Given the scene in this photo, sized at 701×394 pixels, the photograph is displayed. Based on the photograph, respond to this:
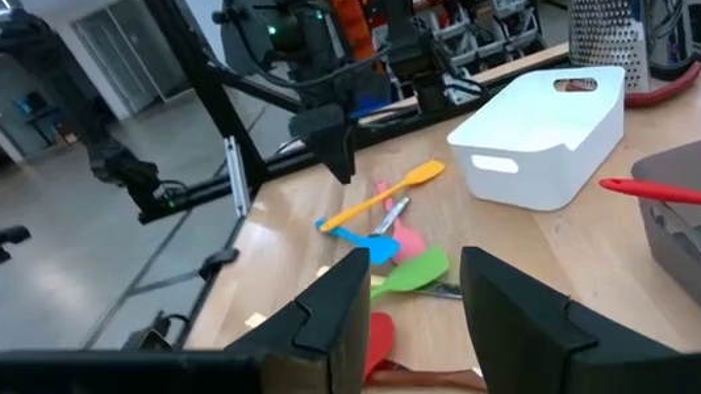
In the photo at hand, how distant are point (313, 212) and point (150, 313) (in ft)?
6.365

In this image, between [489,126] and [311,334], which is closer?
[311,334]

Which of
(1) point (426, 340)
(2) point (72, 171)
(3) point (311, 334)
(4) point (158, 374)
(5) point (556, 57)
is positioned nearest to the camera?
(4) point (158, 374)

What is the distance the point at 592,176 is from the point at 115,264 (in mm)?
3127

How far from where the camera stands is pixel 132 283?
8.510ft

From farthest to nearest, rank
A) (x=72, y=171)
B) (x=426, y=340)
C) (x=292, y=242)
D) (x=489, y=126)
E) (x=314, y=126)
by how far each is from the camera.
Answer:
(x=72, y=171) > (x=292, y=242) > (x=489, y=126) > (x=314, y=126) > (x=426, y=340)

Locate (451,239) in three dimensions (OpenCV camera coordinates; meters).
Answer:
(0.114, 0.048, 0.471)

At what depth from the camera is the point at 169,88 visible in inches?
210.93

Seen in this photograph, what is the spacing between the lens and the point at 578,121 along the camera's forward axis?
48.9 cm

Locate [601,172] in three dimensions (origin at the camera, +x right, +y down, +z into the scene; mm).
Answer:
(282, -27, 459)

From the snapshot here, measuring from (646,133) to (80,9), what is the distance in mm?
5855

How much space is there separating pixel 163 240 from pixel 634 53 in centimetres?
298.2

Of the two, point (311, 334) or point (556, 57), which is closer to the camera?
point (311, 334)

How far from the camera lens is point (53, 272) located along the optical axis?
323.2 centimetres

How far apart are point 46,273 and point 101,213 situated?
83.6 cm

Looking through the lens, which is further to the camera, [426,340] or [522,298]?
[426,340]

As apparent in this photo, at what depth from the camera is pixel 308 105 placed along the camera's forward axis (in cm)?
47.8

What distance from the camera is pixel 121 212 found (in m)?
3.798

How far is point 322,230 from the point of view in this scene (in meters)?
0.570

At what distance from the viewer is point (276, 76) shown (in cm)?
46.5

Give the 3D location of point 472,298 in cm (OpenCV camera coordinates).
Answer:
(2.7, 2.3, 9.3)

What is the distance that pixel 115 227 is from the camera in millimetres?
3521

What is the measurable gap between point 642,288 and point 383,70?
34.1 cm
